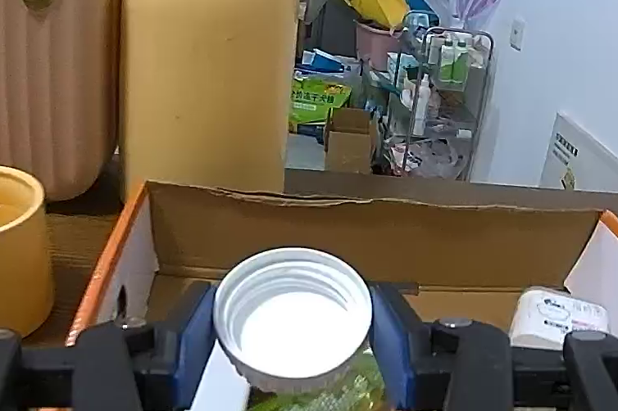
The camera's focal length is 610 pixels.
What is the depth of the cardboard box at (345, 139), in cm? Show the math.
Actual size ≈ 17.7 cm
Endpoints: (324, 138), (374, 141)
Apparent size = sqrt((374 - 324)^2 + (141 - 138)^2) = 50 px
Distance = focal length * actual size / apparent size = 610 * 17.7 / 50 = 215.9 cm
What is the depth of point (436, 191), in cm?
59.6
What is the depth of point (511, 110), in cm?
184.1
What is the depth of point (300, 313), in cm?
14.4
